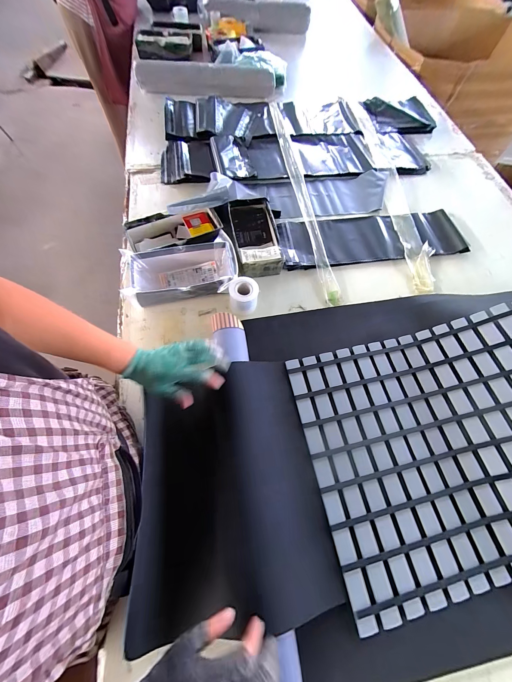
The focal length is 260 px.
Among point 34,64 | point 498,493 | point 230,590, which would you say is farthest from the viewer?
point 34,64

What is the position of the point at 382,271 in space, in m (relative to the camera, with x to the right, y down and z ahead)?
(0.343, -0.190, 0.700)

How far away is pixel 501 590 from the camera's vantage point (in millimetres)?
408

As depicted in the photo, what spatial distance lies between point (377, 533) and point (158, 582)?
0.361 m

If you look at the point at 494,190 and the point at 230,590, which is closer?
the point at 230,590

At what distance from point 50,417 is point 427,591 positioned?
1.907 feet

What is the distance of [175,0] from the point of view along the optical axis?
0.904 m

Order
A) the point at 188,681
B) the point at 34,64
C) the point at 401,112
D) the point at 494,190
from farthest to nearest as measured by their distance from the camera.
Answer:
the point at 34,64 → the point at 401,112 → the point at 494,190 → the point at 188,681

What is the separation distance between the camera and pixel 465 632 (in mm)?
385

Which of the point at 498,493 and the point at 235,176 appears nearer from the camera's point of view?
the point at 498,493

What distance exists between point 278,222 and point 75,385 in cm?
65.2

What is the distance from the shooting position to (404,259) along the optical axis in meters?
0.710

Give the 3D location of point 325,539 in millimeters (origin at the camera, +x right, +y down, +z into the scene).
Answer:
(114, 327, 425)

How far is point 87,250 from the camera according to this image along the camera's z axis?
151.4 cm

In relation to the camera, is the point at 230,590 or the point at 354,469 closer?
the point at 230,590

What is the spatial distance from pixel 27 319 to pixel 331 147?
1011mm

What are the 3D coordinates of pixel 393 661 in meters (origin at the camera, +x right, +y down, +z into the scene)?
(0.199, 0.462, 0.371)

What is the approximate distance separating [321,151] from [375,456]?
946mm

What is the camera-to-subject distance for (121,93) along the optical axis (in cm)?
117.1

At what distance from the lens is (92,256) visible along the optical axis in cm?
154.3

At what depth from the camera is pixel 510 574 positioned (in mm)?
416

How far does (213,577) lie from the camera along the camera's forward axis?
400 mm

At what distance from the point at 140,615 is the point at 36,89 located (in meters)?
2.236
